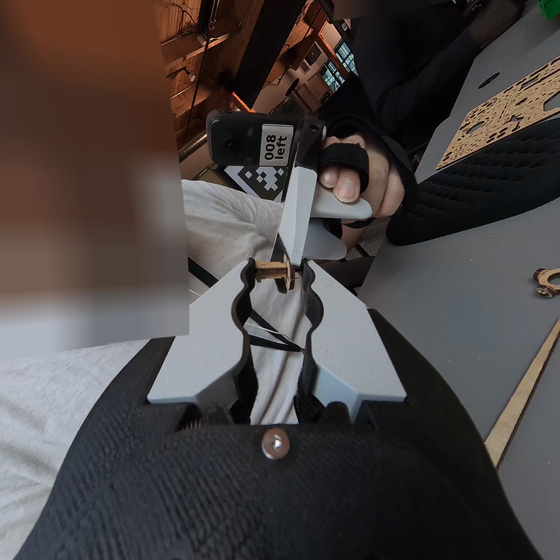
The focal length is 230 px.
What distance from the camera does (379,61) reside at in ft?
2.566

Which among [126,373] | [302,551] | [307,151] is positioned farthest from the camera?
[307,151]

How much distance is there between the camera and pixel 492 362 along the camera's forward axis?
15.1 centimetres

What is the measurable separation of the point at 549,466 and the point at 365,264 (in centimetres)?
45.3

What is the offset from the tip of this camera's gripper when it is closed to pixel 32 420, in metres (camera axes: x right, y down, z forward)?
(-0.207, 0.131, 0.045)

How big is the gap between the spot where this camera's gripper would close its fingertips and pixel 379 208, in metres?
0.115

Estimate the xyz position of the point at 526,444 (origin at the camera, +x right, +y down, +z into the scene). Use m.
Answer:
(0.123, 0.082, 0.118)

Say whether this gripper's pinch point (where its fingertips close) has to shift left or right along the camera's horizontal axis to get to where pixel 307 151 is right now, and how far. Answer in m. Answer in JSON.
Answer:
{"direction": "right", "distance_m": 0.019}

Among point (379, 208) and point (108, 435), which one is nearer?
point (108, 435)

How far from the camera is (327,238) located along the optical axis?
19.6 centimetres

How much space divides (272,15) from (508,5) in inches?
192.87

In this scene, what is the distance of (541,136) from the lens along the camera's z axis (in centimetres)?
22.6

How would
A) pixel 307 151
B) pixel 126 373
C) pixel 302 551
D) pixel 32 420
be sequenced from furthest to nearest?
pixel 32 420, pixel 307 151, pixel 126 373, pixel 302 551

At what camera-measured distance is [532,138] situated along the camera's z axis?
233mm

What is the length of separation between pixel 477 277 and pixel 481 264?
1.4 centimetres

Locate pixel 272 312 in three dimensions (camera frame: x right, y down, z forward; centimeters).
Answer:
(-1.0, 4.4, 32.1)

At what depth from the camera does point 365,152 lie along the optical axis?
0.162 m

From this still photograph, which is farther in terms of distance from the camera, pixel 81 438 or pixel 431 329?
pixel 431 329

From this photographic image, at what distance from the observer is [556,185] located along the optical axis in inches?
7.47

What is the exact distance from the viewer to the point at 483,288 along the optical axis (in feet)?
0.618

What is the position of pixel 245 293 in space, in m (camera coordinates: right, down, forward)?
(-0.015, 0.006, 0.104)

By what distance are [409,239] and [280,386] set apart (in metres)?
0.241

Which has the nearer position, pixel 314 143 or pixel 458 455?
pixel 458 455

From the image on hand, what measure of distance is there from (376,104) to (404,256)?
0.827 m

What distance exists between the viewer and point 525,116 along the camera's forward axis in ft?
0.955

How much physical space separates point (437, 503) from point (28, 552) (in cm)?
7.1

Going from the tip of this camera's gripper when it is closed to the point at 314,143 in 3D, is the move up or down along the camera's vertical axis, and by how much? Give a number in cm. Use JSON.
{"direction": "up", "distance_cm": 7.6}
